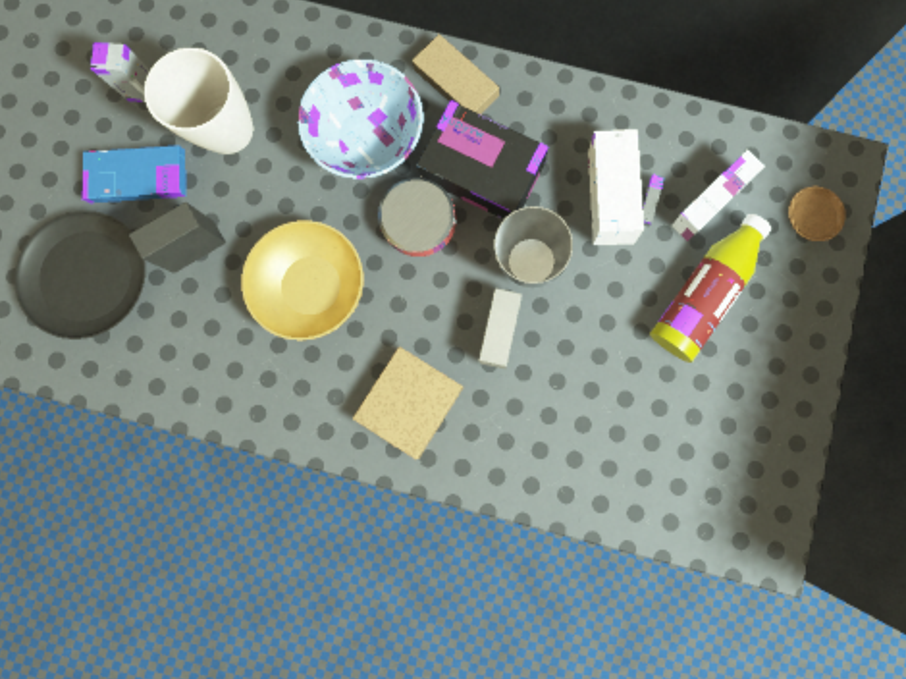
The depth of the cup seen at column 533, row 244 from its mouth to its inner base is 8.9 cm.
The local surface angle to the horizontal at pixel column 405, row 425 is 0°.
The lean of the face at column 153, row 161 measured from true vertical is 90°.
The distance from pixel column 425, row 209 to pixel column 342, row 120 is 15.4 cm.
